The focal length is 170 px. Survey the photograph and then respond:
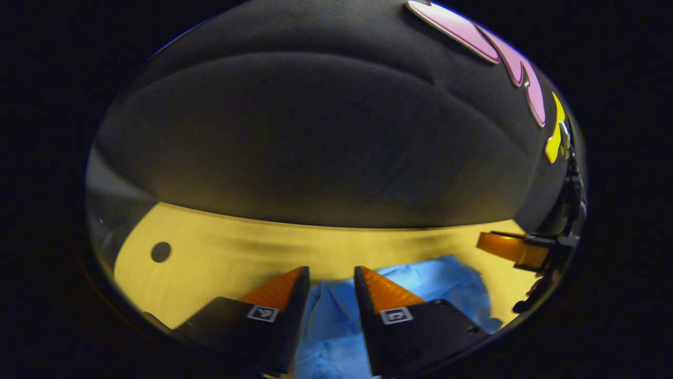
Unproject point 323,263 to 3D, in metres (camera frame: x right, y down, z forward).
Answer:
(-0.021, 0.103, 0.201)

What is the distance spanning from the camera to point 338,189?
180 mm

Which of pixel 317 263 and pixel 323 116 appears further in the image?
pixel 317 263

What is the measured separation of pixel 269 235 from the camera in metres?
0.228

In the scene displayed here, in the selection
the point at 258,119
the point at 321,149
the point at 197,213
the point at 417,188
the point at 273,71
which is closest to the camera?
the point at 273,71

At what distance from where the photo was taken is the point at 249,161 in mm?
141

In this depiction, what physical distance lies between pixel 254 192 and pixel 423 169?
0.188 meters

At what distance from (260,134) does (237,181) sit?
2.99 inches

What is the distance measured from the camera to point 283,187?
0.174 m

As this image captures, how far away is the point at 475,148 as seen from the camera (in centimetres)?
13.5

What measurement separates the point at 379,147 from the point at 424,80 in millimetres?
76

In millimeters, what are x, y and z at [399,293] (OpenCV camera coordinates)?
(36, 69, 81)

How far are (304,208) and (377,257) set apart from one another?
5.02 inches

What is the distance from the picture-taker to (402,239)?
25.8cm

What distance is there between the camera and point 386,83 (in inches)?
3.55

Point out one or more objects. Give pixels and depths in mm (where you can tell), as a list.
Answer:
- wooden table (221,258): 170 mm
- light blue shirt (336,327)

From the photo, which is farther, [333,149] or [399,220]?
[399,220]

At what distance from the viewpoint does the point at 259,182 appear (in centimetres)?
16.6
